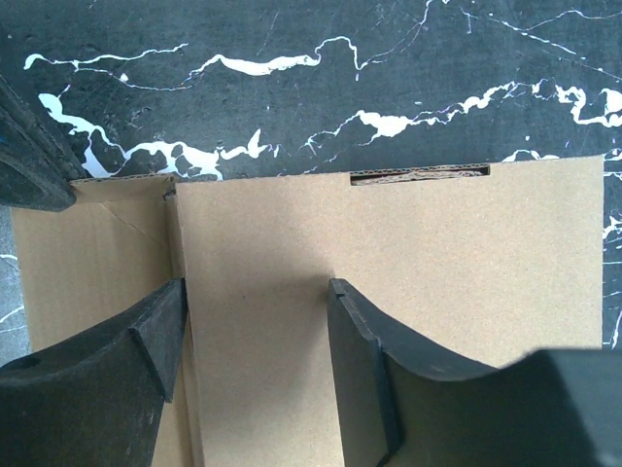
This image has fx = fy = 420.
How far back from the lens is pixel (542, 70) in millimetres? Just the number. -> 252
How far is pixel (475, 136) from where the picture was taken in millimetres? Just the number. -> 241
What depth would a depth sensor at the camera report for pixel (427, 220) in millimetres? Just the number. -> 159
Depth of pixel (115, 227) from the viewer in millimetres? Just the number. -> 167
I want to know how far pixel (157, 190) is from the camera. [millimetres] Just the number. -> 165
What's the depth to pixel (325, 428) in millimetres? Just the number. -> 154
